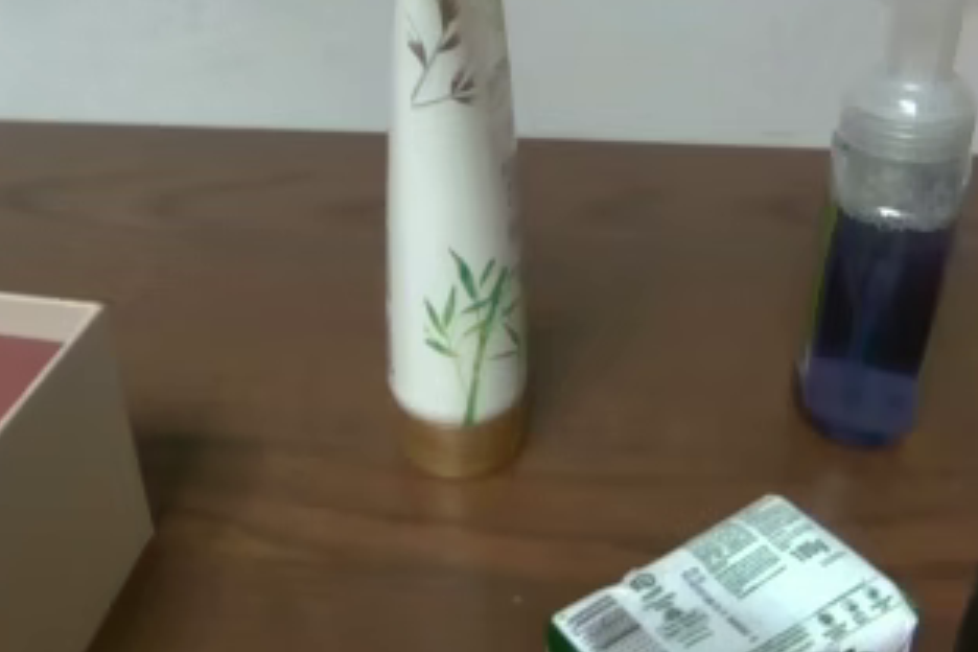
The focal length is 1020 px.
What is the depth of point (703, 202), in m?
0.549
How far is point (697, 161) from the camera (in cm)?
59.3
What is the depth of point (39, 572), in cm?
26.9
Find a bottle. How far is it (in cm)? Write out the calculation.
Location: (910, 111)
Edges: (832, 189), (958, 214)
Size in pixels = √((958 - 832)² + (214 - 189)²) = 128 px
True size ≈ 4.0 cm
Distance from the camera = focal length × true size / size in pixels = 1020 × 4.0 / 128 = 31.9 cm
